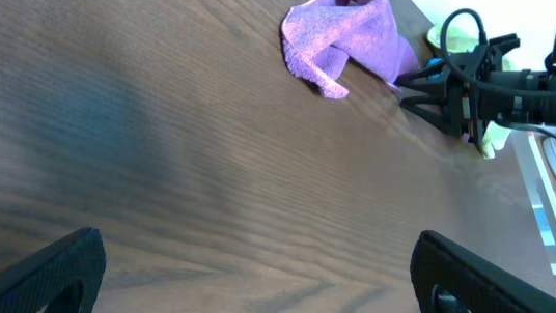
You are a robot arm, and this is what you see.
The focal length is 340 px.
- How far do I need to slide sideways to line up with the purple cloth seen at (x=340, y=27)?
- right 0.084 metres
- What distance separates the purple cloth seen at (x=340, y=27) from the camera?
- ~0.329 metres
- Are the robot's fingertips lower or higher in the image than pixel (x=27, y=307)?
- higher
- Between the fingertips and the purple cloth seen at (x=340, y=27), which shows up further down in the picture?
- the fingertips
